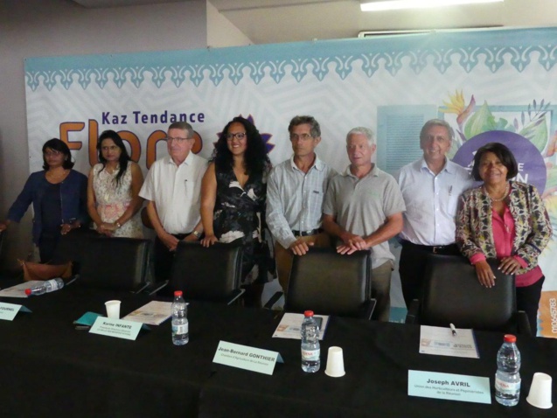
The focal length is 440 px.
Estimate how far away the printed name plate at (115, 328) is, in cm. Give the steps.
Edge pixels: (93, 323), (139, 331)
Physical size ≈ 18.7 cm
Size in the image = √((139 - 93)² + (331 - 323)²) = 47 px
Distance = focal length · physical size / size in the image = 440 · 18.7 / 47 = 175.1 cm
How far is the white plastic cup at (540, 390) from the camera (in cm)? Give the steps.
Edge pixels: (539, 372), (539, 408)
Physical size ≈ 9.9 cm
Size in the image = 408 - 372 = 36 px
Distance = focal length · physical size / size in the image = 440 · 9.9 / 36 = 121.0 cm
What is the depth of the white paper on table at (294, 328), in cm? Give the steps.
Edge pixels: (277, 325), (325, 328)
Physical size ≈ 19.6 cm
Size in the image = √((325 - 277)² + (328 - 325)²) = 48 px
Distance = focal length · physical size / size in the image = 440 · 19.6 / 48 = 179.7 cm
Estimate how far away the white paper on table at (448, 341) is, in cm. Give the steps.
Edge pixels: (419, 339), (476, 344)
Physical size ≈ 20.8 cm
Size in the image = √((476 - 419)² + (344 - 339)²) = 57 px
Distance = focal length · physical size / size in the image = 440 · 20.8 / 57 = 160.6 cm
